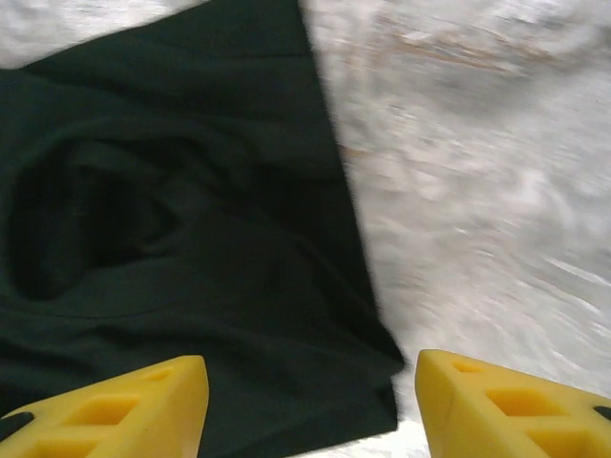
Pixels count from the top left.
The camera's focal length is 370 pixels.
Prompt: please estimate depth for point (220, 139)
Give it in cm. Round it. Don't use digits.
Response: eighteen centimetres

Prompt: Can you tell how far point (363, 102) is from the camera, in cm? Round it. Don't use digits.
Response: nineteen centimetres

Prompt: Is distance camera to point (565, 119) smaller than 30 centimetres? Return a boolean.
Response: true

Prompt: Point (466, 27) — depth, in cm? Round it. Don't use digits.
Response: eighteen centimetres

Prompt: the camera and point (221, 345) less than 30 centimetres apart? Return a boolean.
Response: true

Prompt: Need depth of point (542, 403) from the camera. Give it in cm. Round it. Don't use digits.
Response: seven centimetres

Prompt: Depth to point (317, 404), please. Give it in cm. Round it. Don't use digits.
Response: seventeen centimetres

